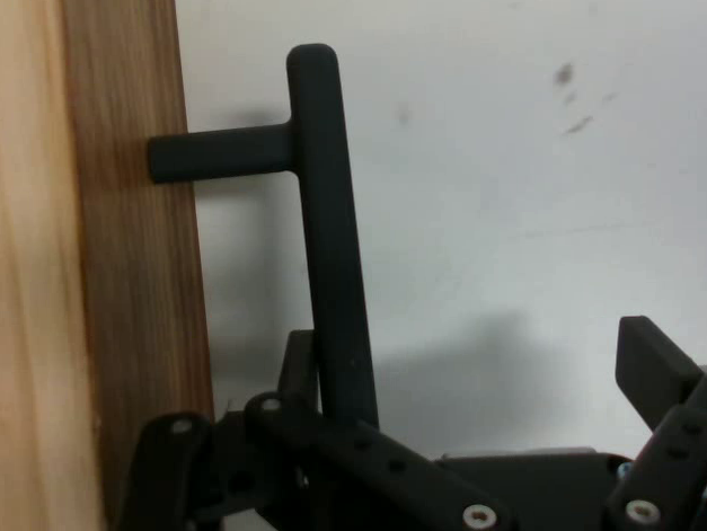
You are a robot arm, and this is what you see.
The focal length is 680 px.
**Please tell me the depth of the spot at pixel (252, 313) as seen from the camera.**
around 9.2 inches

**Please tell me the depth of the spot at pixel (597, 184) as seen from the camera.**
around 9.6 inches

**Please tell me the depth of the spot at pixel (223, 241) as seen from the camera.**
around 9.2 inches

**Please tell me the depth of the spot at pixel (650, 120) as seen from the camera.**
around 9.7 inches

**Please tell me the depth of the spot at pixel (657, 224) as seen from the camera.**
around 9.6 inches

**Please tell me the depth of the spot at pixel (415, 330) as seen from the camera.**
around 9.4 inches

